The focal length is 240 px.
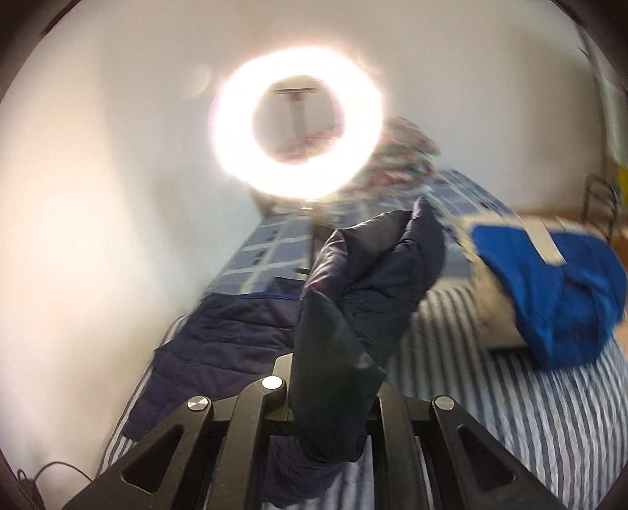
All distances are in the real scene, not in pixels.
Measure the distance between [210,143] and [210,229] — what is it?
0.248 meters

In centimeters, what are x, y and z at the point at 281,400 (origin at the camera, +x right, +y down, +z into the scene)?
(-1.3, 4.6, 7.6)

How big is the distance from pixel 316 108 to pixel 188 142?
744 millimetres

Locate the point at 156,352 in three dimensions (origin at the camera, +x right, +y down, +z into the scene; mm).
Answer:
(-318, 161, 378)

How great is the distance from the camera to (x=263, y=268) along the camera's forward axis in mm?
621

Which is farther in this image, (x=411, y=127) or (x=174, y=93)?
(x=411, y=127)

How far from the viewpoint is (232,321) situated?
16.14 inches

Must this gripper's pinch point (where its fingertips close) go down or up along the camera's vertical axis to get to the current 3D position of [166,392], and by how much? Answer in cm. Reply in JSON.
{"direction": "down", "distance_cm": 15.4}

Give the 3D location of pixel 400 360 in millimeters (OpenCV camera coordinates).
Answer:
(106, 114, 280)

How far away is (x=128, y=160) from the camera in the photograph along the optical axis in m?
0.298

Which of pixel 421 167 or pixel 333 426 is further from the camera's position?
pixel 421 167

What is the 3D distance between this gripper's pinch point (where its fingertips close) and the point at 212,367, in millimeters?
282

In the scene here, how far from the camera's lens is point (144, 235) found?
0.378m

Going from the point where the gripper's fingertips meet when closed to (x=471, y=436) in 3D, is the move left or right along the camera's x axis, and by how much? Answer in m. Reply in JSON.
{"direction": "right", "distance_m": 0.046}

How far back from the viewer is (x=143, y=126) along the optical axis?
0.315 metres

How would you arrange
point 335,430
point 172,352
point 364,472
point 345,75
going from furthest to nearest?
point 172,352 → point 345,75 → point 364,472 → point 335,430

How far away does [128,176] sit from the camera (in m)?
0.309

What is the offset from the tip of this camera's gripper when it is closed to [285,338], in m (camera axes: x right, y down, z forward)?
(-0.050, 0.068, 0.232)

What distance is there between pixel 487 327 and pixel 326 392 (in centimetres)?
29.1

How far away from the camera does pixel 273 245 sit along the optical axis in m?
0.721

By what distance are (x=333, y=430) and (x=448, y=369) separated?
24.7 cm

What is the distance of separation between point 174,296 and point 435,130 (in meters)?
1.362

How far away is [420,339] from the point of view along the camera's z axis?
11.71 inches

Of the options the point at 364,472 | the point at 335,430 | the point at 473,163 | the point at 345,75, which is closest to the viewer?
the point at 335,430

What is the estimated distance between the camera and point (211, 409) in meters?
0.064

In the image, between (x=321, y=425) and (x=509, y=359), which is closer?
(x=321, y=425)

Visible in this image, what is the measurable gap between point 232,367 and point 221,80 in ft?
2.677
